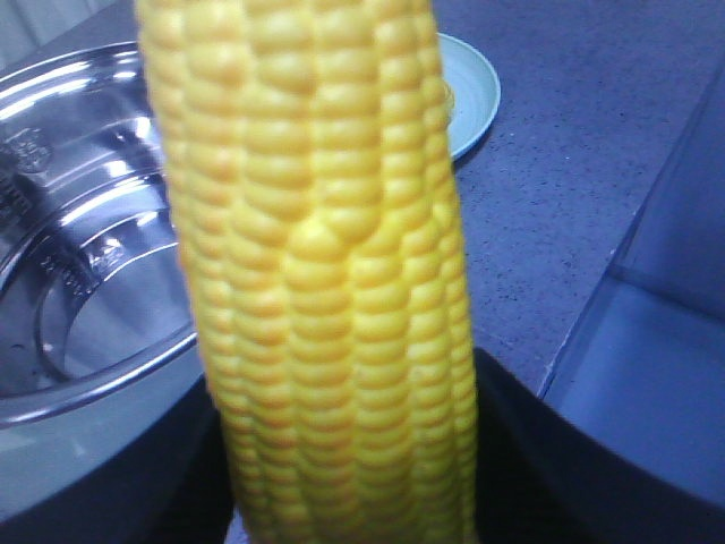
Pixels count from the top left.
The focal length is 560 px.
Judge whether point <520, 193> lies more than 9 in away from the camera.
yes

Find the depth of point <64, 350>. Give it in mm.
About 321 mm from the camera.

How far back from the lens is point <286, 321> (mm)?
About 76 mm from the camera.

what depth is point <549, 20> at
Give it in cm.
Looks like 55.6 cm.

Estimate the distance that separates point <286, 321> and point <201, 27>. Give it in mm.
My estimate is 39 mm.

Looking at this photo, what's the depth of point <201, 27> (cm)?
Estimated at 6.9 cm.

